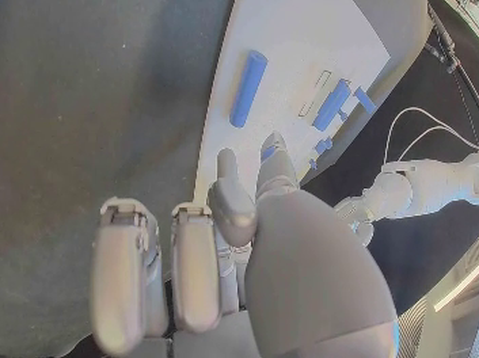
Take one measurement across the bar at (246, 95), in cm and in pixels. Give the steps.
Physical size: about 5.0 cm
Opposite edges: (237, 127), (259, 53)
Apparent size = sqrt((259 - 237)^2 + (127 - 53)^2) = 77 px
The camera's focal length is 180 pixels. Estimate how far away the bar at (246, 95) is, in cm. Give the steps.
Distance from the camera = focal length * physical size / apparent size = 180 * 5.0 / 77 = 11.7 cm
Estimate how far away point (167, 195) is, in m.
0.17
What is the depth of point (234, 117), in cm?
13.7
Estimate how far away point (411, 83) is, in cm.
54.2
